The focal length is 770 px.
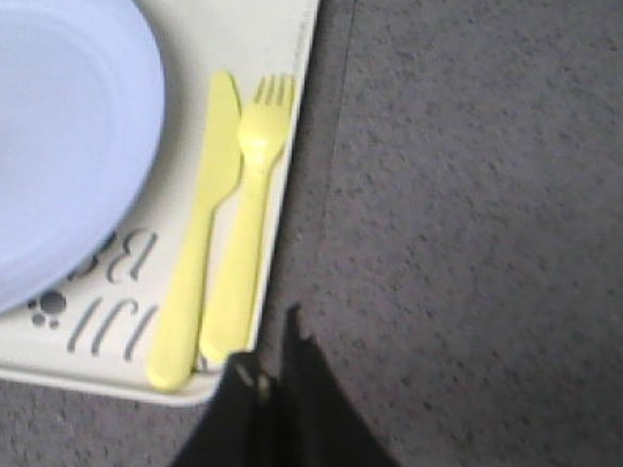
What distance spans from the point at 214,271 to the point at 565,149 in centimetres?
18.2

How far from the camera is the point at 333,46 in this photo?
1.366ft

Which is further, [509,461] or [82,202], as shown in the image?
[82,202]

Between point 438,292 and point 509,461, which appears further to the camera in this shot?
point 438,292

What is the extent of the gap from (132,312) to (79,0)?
189 mm

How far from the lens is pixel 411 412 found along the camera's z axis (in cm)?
35.1

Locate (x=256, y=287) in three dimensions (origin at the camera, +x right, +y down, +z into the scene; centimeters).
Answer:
(-2.6, 2.6, 36.6)

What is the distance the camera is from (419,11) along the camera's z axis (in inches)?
16.50

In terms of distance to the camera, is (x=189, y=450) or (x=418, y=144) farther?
(x=418, y=144)

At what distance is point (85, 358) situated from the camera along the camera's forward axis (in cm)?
36.5

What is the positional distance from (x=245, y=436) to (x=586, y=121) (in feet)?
1.126

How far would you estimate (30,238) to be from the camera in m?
0.391

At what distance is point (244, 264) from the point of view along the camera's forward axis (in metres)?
0.372

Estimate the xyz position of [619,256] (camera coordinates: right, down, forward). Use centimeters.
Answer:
(14.0, 1.0, 36.7)

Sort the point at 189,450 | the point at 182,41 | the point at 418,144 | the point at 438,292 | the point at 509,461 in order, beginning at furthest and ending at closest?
1. the point at 182,41
2. the point at 418,144
3. the point at 438,292
4. the point at 509,461
5. the point at 189,450

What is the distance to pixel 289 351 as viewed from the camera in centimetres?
11.5

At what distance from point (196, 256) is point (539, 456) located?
0.580ft

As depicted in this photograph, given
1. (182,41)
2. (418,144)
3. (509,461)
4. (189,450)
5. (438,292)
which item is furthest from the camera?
(182,41)

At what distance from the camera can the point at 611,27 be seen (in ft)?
1.333

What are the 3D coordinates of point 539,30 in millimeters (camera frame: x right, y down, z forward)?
(118, -106, 409)

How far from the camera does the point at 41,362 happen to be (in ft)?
1.195

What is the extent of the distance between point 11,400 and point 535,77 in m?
0.304

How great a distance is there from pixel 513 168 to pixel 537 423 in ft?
0.395
